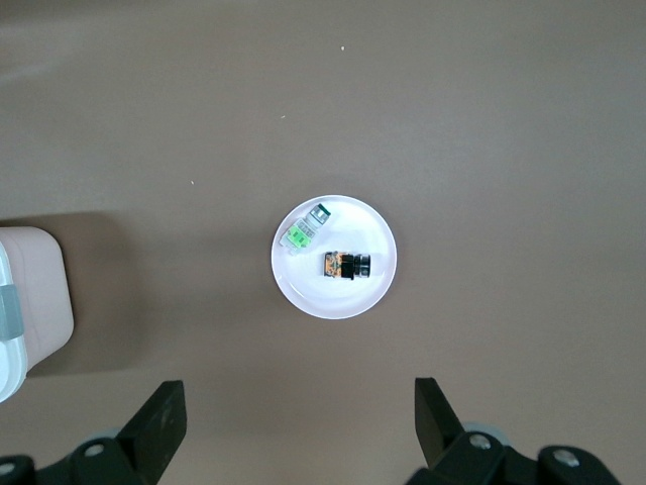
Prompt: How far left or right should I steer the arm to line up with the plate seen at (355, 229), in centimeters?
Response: Right by 6 cm

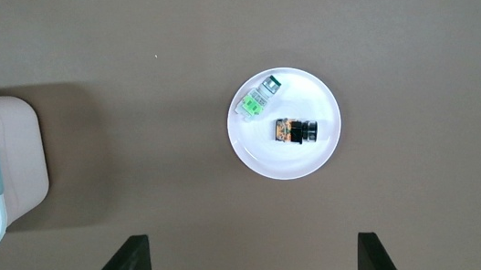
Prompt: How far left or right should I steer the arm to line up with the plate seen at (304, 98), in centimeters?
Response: Right by 6 cm

